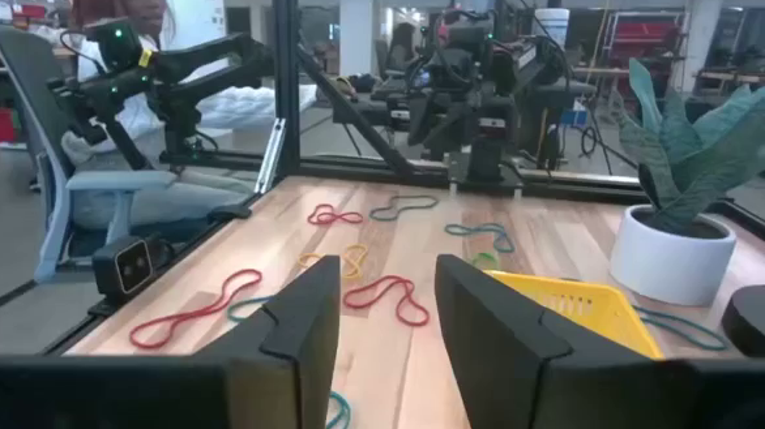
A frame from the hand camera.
the yellow bin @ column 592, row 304 in-plane end effector correction ... 186 millimetres to the right, then 145 millimetres down
sideways move to the white plant pot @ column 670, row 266 ... 309 millimetres to the right
the yellow bin approach depth from fingertips ... 196 millimetres
the white plant pot range from camera ... 420 millimetres
